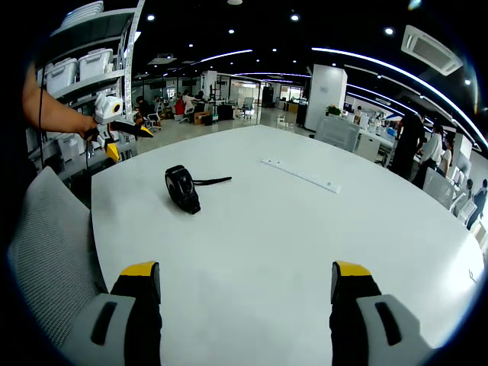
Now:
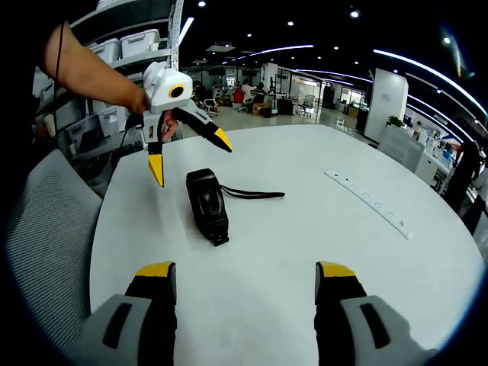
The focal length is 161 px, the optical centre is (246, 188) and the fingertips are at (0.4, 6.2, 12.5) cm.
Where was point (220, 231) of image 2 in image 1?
[194, 203]
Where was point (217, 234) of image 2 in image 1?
[193, 205]
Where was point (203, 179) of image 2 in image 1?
[179, 170]
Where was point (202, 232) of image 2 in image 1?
[181, 207]
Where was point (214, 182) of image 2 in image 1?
[186, 171]
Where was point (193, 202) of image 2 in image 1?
[173, 186]
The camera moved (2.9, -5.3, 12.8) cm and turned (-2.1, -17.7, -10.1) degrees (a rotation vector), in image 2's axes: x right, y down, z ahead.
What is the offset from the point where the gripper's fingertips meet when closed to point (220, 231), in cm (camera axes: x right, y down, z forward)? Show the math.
Same point in image 1: (194, 203)
Lens distortion: small
Corrected for the turn = (194, 203) rotated by (2.1, 17.7, 10.1) degrees = (244, 192)
Disparity in y = 192 - 231 = -39 px
Pixels from centre = 192 - 188 = 4 px
Depth = (focal length · move down - pixels from centre · move ahead) / disparity = (161 · (-5.3) - 4 · 12.8) / (-39) = (-853.3 - 51.2) / (-39) = -904.5 / (-39) = 23.2 cm
Right of the camera ≈ -3.9 cm
Down from the camera ≈ 6.4 cm
From the fingertips = (right, down, depth) - fingertips = (-3.9, 6.4, 23.2) - (0.4, 6.2, 12.5) = (-4.3, 0.2, 10.7) cm
Is that point where the fingertips would close? no
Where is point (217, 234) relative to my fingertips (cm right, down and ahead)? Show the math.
Same point in image 1: (193, 205)
Lens distortion: small
Corrected for the turn = (193, 205) rotated by (2.1, 17.7, 10.1) degrees = (243, 194)
Disparity in y = 194 - 234 = -40 px
Pixels from centre = 194 - 188 = 6 px
Depth = (focal length · move down - pixels from centre · move ahead) / disparity = (161 · (-5.3) - 6 · 12.8) / (-40) = (-853.3 - 76.8) / (-40) = -930.1 / (-40) = 23.3 cm
Right of the camera ≈ -4.3 cm
Down from the camera ≈ 6.8 cm
From the fingertips = (right, down, depth) - fingertips = (-4.3, 6.8, 23.3) - (0.4, 6.2, 12.5) = (-4.7, 0.6, 10.8) cm
Is that point where the fingertips would close? no
